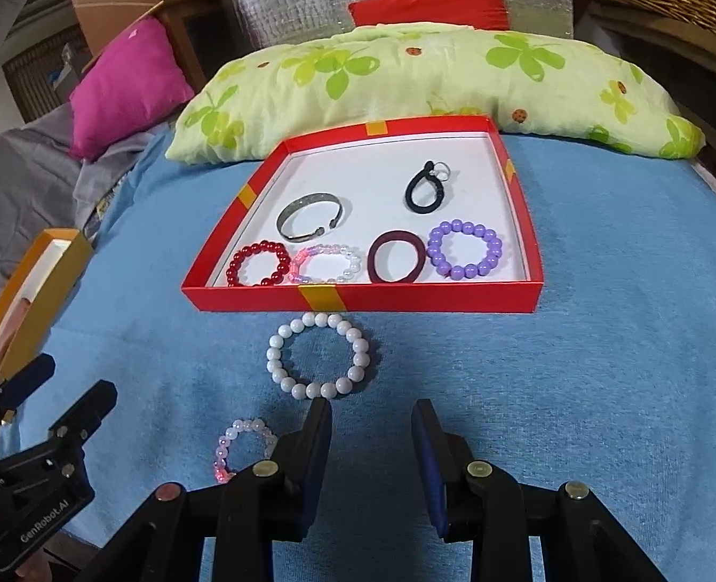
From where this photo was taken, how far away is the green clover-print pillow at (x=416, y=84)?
32.4 centimeters
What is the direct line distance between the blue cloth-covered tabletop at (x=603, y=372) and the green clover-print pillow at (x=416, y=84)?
34.6 centimeters
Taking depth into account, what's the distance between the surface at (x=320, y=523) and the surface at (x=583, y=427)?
15.2 centimeters
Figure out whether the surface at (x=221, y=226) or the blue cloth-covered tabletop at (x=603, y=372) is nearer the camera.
The blue cloth-covered tabletop at (x=603, y=372)
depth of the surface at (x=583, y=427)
13.5 centimeters
